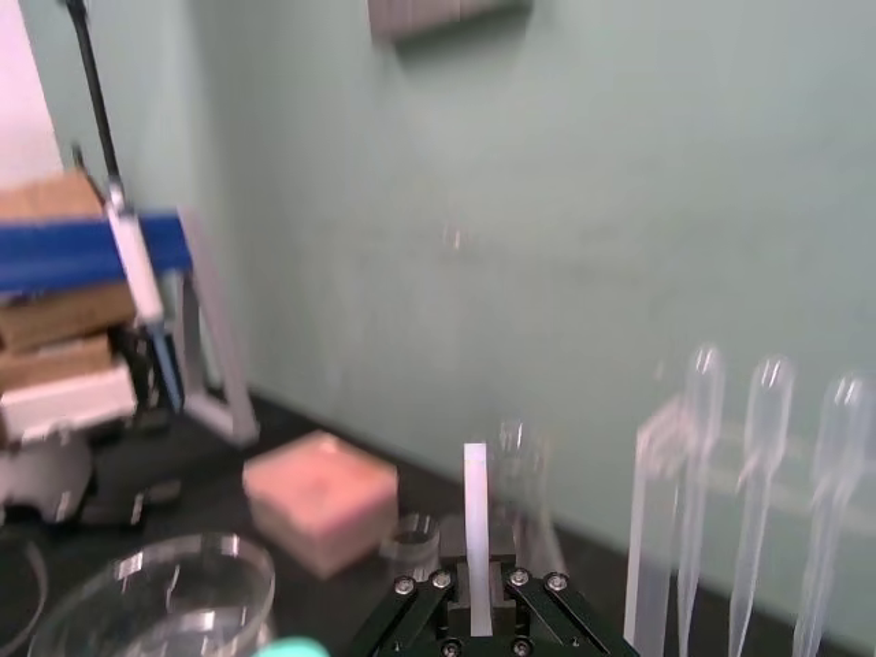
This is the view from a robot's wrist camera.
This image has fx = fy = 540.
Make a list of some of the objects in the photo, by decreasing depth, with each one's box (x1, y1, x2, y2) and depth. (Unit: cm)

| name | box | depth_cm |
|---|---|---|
| cardboard box | [0, 335, 112, 393] | 156.7 |
| cardboard box | [0, 283, 136, 353] | 155.1 |
| cardboard box | [0, 171, 103, 223] | 151.2 |
| cardboard box | [0, 363, 137, 442] | 144.6 |
| white blue pipette | [105, 182, 182, 412] | 55.6 |
| pink box | [244, 431, 398, 578] | 42.3 |
| clear glass beaker | [381, 513, 439, 582] | 37.8 |
| clear glass beaker | [29, 534, 275, 657] | 28.0 |
| clear plastic pipette | [728, 357, 794, 657] | 22.5 |
| clear acrylic rack | [624, 346, 876, 657] | 22.3 |
| clear plastic pipette | [678, 345, 725, 657] | 20.8 |
| clear plastic pipette | [793, 375, 873, 657] | 17.4 |

